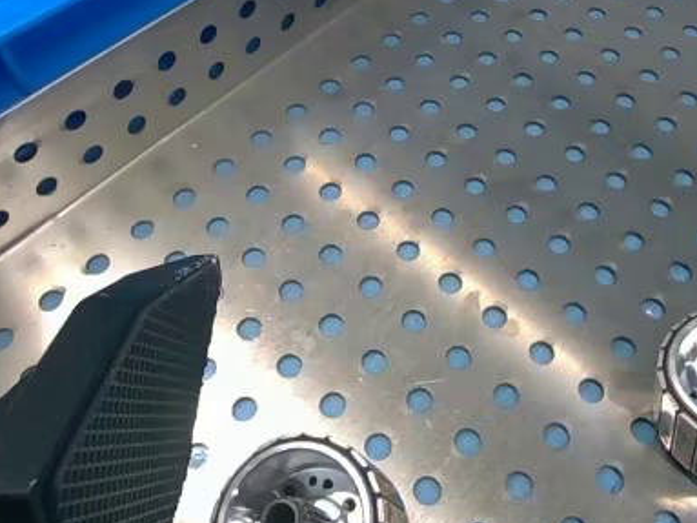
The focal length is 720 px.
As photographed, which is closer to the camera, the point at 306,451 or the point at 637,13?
the point at 306,451

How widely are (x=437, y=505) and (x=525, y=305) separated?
63 mm

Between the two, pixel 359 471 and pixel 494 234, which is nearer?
pixel 359 471

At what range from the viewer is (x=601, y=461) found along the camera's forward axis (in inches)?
7.39

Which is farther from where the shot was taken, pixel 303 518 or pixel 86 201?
pixel 86 201

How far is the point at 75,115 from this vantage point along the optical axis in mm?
209

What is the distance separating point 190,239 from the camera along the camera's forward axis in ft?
0.744

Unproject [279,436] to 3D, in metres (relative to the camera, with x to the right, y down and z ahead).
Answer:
(-0.018, 0.045, 0.192)

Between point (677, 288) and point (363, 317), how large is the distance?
0.096m

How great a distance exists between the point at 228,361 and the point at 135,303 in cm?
12.9

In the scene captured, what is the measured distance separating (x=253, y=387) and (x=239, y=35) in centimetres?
11.8

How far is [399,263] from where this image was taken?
220 mm

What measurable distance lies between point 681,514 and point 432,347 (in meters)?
0.076

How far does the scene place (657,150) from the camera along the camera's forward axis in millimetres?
240

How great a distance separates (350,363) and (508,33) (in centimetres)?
15.2

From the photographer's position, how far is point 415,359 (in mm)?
204

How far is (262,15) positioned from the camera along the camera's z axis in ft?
0.797

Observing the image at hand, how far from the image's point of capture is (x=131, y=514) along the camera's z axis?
0.074 metres

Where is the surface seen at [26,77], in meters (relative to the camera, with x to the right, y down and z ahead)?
(-0.093, -0.053, 0.206)

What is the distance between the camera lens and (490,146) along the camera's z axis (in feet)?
0.798

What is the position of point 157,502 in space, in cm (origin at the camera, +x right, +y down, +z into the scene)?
(-2.0, 2.6, 8.0)

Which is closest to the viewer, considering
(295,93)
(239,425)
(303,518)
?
(303,518)

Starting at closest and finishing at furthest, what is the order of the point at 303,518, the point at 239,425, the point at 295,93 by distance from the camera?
1. the point at 303,518
2. the point at 239,425
3. the point at 295,93
